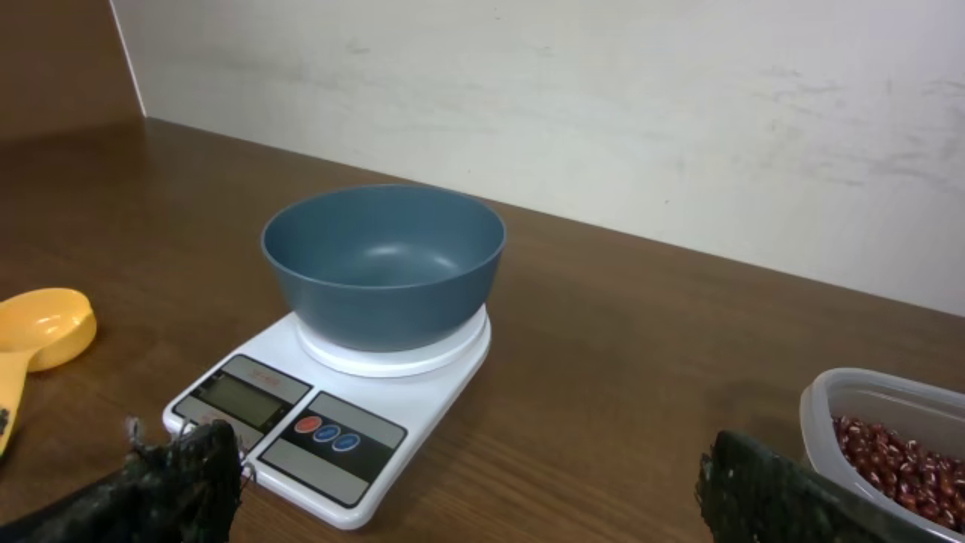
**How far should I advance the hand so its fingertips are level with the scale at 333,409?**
16.9 centimetres forward.

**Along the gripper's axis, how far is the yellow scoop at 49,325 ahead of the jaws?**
23.8 centimetres from the fingertips.

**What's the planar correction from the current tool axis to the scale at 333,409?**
Shift 9.1 centimetres left and 13.4 centimetres down.

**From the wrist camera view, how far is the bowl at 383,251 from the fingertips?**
Around 34.3 centimetres, I'd say.

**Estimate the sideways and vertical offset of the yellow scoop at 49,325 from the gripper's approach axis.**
Move 32.2 centimetres left and 11.6 centimetres down.

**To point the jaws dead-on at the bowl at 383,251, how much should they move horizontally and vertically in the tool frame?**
Shift 8.4 centimetres left and 8.9 centimetres down.

